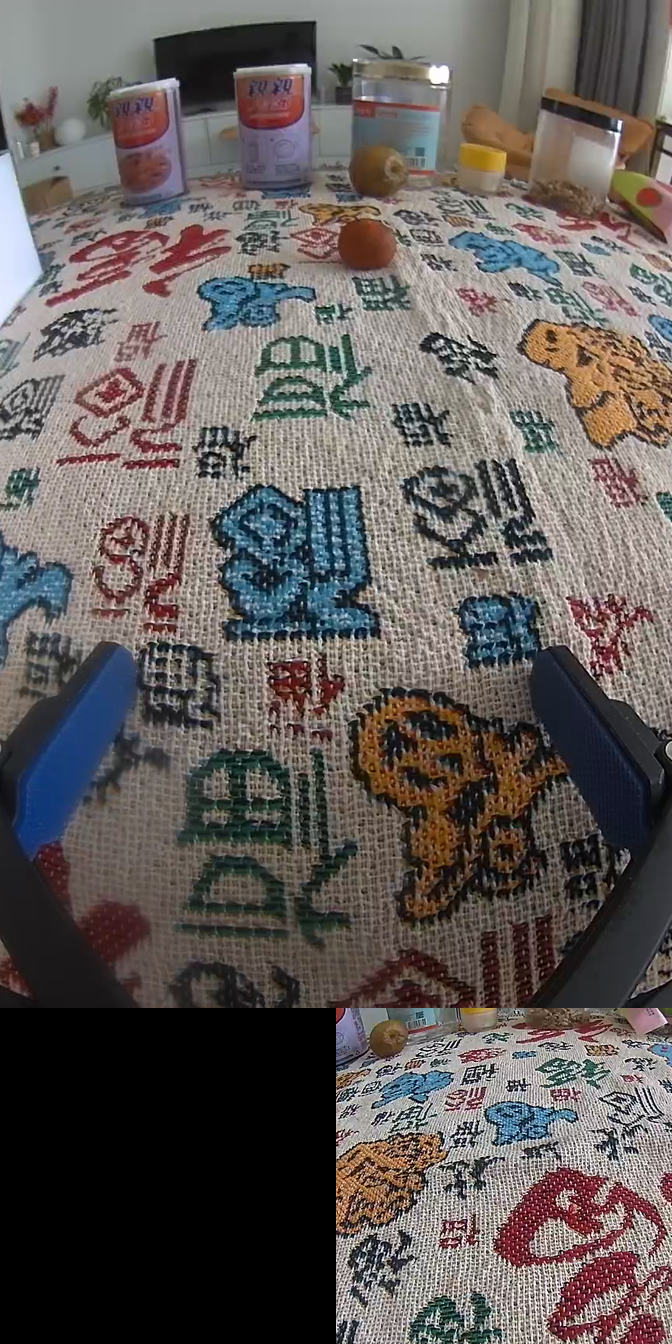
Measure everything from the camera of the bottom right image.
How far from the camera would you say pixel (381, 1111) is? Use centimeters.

27 cm

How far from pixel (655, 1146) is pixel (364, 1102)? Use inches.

10 in

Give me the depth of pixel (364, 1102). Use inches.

12 in

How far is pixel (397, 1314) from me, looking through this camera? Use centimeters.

12 cm

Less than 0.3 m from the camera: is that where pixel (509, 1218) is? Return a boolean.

true

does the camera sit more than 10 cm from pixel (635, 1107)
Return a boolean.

true

